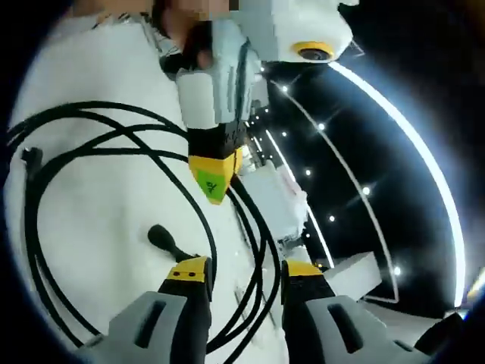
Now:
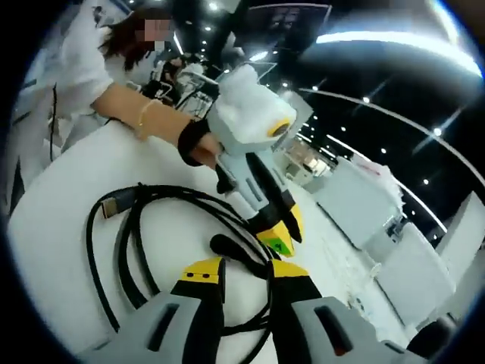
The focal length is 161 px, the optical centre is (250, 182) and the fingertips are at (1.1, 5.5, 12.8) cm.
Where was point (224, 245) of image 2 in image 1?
[162, 236]
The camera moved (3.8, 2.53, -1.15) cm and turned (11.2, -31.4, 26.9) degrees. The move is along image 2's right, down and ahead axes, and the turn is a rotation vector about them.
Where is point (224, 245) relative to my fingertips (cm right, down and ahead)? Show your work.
Same point in image 1: (162, 236)
Lens distortion: too large to triangulate
Depth by eye ≈ 14.0 cm
Right of the camera ≈ -2.4 cm
Down from the camera ≈ 5.9 cm
From the fingertips = (right, down, depth) − fingertips = (-2.4, 5.9, 14.0) − (1.1, 5.5, 12.8) = (-3.5, 0.4, 1.2) cm
Between the fingers? maybe
